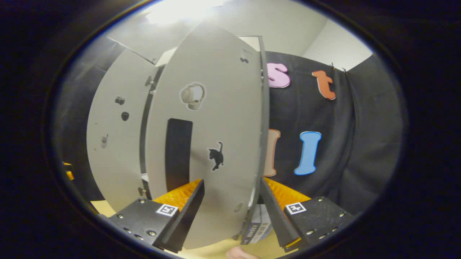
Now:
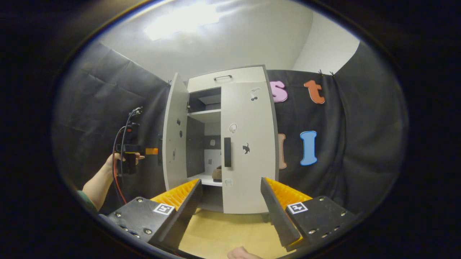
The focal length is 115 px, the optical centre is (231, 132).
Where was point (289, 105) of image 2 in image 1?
[290, 94]
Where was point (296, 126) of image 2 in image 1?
[296, 123]
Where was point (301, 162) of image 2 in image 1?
[296, 171]
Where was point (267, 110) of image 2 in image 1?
[256, 89]
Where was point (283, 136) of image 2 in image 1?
[277, 133]
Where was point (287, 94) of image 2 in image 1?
[290, 80]
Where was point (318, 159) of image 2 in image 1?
[316, 169]
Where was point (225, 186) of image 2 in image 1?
hidden
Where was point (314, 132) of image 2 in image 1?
[318, 134]
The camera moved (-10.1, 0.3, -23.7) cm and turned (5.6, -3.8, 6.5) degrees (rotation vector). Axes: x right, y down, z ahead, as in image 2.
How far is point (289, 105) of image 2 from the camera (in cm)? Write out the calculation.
Same point in image 1: (290, 94)
Lens distortion: too large to triangulate
Depth ≈ 85.5 cm
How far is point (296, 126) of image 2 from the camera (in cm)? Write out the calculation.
Same point in image 1: (296, 123)
Lens distortion: too large to triangulate
Depth ≈ 82.4 cm
